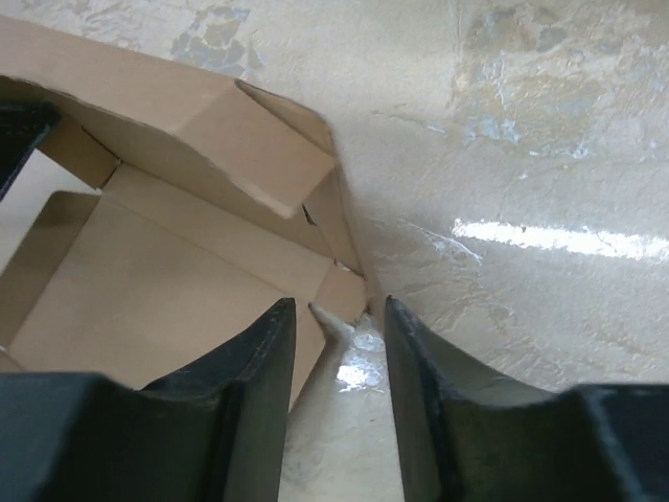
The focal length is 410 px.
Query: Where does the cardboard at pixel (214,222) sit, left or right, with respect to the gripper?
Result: Left
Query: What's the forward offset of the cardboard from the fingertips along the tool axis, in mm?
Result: 109 millimetres
